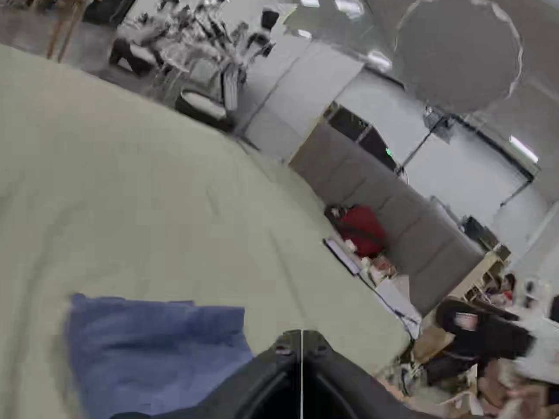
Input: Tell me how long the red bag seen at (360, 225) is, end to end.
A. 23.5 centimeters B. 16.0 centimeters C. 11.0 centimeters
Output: A
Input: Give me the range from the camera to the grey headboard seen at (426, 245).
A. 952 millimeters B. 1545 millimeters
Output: A
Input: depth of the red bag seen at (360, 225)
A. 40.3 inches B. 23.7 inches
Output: A
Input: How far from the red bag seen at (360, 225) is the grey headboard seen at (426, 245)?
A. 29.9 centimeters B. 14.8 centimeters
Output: A
